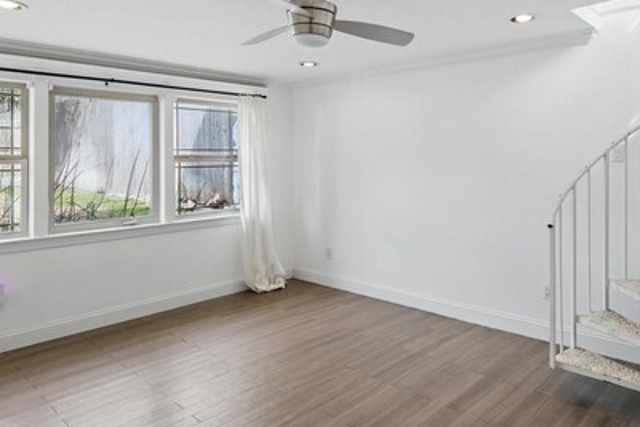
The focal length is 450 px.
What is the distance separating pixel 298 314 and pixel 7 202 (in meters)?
2.61

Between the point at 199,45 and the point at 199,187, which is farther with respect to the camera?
the point at 199,187

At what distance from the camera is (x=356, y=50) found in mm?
3796

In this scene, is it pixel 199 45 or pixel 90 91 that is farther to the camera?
pixel 90 91

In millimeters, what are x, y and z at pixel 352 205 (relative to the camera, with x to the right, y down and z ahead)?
(400, -104, 5099)

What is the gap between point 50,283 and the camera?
4.35 meters

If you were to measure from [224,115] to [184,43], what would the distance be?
1685mm

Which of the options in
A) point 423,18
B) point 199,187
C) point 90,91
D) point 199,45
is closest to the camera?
point 423,18

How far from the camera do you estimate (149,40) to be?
3645 millimetres

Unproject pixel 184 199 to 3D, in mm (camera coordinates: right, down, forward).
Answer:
(-1395, -185, 5197)

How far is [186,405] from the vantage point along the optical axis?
306cm

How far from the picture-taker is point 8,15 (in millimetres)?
3111

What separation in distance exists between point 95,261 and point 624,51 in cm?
474

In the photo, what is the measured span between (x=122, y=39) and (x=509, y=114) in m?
3.12

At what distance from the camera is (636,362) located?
9.91 feet

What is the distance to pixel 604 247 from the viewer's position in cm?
309

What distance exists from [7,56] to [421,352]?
12.9 feet

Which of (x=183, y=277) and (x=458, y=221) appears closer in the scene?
(x=458, y=221)

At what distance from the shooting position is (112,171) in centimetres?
475

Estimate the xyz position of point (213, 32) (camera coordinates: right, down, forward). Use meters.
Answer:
(-0.75, -1.33, 3.35)

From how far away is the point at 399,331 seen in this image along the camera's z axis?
12.9ft

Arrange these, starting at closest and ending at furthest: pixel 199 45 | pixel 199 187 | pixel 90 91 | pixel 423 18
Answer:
pixel 423 18
pixel 199 45
pixel 90 91
pixel 199 187

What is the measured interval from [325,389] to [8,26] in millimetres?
3246
